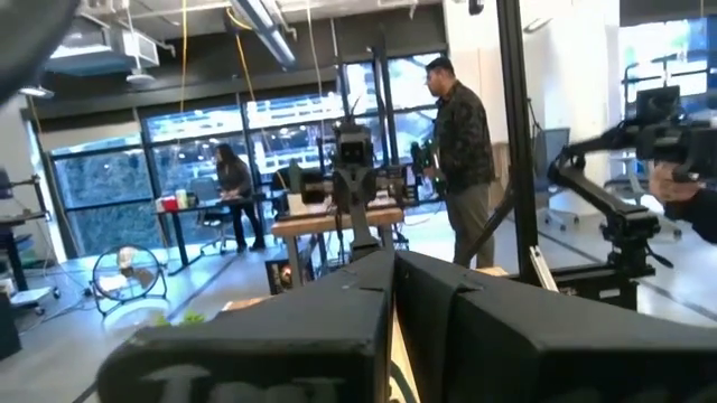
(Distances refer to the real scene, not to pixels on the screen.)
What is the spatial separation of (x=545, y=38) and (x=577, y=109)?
91.8cm

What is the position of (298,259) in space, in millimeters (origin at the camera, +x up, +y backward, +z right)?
(-326, -2192, -376)

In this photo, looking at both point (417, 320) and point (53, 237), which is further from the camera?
point (53, 237)

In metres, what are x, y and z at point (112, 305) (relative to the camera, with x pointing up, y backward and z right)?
(-0.965, -3.467, -2.396)

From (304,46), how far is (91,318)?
3786 millimetres

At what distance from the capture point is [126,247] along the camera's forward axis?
348.2cm

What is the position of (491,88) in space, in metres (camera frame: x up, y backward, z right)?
(1.445, -4.493, 1.619)

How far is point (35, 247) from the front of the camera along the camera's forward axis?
4322 millimetres

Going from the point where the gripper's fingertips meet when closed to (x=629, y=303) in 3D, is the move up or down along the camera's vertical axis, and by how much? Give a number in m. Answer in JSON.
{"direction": "down", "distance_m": 0.206}

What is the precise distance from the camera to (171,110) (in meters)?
4.651

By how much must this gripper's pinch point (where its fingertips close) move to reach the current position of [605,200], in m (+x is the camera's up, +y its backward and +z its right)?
(0.029, -0.719, 0.553)

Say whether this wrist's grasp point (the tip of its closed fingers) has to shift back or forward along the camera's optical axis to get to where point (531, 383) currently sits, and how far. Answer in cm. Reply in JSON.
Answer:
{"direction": "back", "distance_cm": 7.3}

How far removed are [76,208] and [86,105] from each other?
132.5 cm

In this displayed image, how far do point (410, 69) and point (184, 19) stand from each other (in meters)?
2.741

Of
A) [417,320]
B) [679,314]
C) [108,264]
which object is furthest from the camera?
[108,264]

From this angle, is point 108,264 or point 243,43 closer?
point 108,264

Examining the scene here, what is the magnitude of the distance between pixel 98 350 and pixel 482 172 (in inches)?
118.39

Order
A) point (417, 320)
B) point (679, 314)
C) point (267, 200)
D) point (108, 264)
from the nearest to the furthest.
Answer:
point (417, 320), point (679, 314), point (108, 264), point (267, 200)

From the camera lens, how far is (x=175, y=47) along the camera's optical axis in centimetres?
460.4

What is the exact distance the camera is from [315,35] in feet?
15.249

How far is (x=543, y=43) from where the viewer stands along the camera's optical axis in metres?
4.239

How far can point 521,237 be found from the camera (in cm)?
80.9

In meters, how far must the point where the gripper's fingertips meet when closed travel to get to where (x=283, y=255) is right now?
2.742

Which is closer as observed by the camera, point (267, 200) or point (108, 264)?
point (108, 264)

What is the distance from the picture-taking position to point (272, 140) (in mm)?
4693

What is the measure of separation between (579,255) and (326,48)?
373.2cm

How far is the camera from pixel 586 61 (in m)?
4.080
